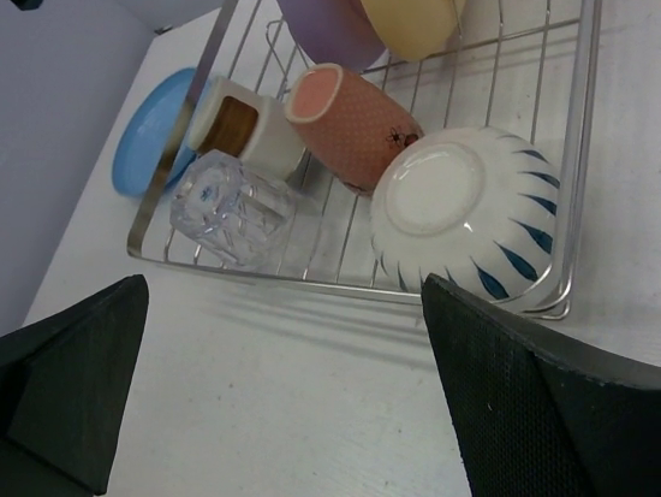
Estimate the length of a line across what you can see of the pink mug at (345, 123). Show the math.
True size ≈ 5.6 cm
Endpoints: (317, 156), (377, 88)
Apparent size = sqrt((377 - 317)^2 + (156 - 88)^2) = 91 px
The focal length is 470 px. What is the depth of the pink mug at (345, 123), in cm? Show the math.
Depth = focal length * true size / apparent size = 470 * 5.6 / 91 = 28.9 cm
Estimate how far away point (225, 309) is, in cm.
43.7
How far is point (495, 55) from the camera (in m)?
0.350
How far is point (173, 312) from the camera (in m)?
0.486
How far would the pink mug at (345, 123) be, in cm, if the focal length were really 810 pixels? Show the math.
Depth = focal length * true size / apparent size = 810 * 5.6 / 91 = 49.8 cm
